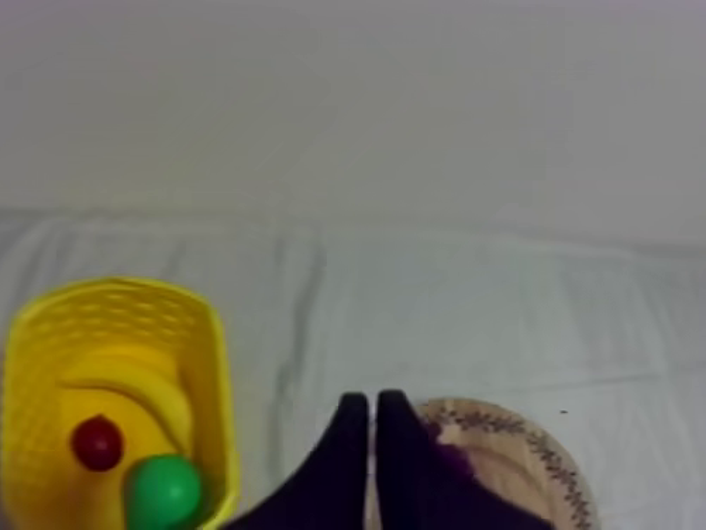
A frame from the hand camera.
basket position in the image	(113, 292)
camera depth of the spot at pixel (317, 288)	24.7 inches.
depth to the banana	19.6 inches.
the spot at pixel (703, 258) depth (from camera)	29.6 inches.
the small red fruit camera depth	16.9 inches.
